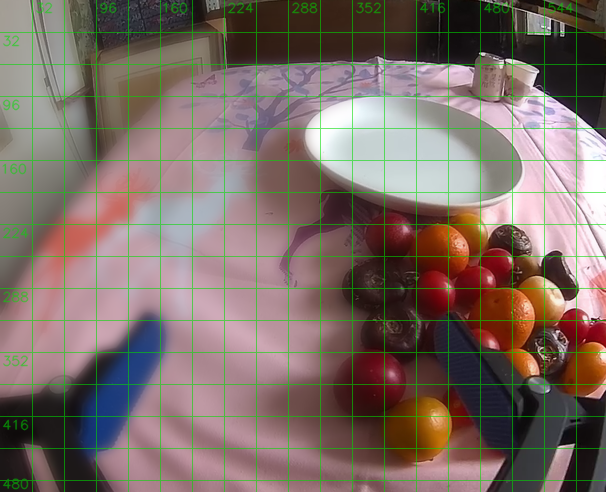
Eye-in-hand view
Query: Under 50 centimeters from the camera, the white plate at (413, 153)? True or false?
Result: true
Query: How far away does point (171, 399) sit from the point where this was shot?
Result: 18.3 centimeters
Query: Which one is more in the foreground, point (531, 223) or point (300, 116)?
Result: point (531, 223)
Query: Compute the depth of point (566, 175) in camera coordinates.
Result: 33.7 centimeters
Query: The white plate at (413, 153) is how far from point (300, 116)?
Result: 19.1 centimeters
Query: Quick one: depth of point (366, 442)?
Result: 16.0 centimeters
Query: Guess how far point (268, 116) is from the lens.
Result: 48.2 centimeters
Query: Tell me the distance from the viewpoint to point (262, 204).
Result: 32.6 centimeters
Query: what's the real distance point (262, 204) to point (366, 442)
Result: 23.8 centimeters
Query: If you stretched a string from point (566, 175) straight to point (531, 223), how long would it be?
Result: 15.2 centimeters
